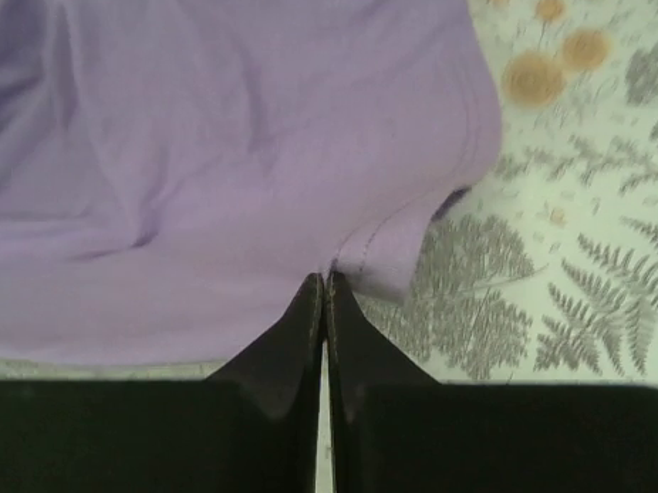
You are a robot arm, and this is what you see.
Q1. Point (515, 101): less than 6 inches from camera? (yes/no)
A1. No.

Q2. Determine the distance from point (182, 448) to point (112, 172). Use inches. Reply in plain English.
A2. approx 13.3 inches

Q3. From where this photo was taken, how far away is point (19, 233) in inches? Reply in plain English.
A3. That's 13.6 inches.

